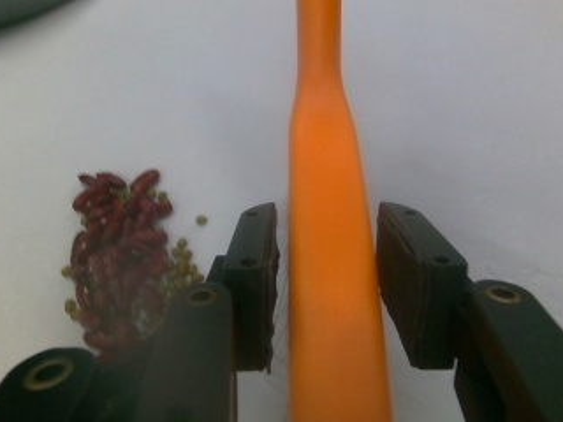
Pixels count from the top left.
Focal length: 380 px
### Which of the brush at (326, 218) and the spot at pixel (514, 139) is at the front, depth-wise?
[A] the spot at pixel (514, 139)
[B] the brush at (326, 218)
[B]

### Which of the spot at pixel (433, 287) and the spot at pixel (555, 120) is at the front, depth-wise?
[A] the spot at pixel (555, 120)
[B] the spot at pixel (433, 287)
[B]

### Which of the spot at pixel (509, 238) and the spot at pixel (11, 46) is at the front, depth-wise?
[A] the spot at pixel (509, 238)
[B] the spot at pixel (11, 46)
[A]

### Which of the spot at pixel (532, 289) and the spot at pixel (67, 218) is at the front, depth-wise?
[A] the spot at pixel (532, 289)
[B] the spot at pixel (67, 218)
[A]

### In three-dimensional space, how far apart are the brush at (326, 218) and the spot at pixel (514, 139)?
[A] 0.083 meters
[B] 0.170 meters
[C] 0.243 meters
[D] 0.118 meters
[B]

### What's the distance between the spot at pixel (532, 289) and the spot at pixel (509, 238)?
[A] 0.024 meters
[B] 0.046 meters
[A]

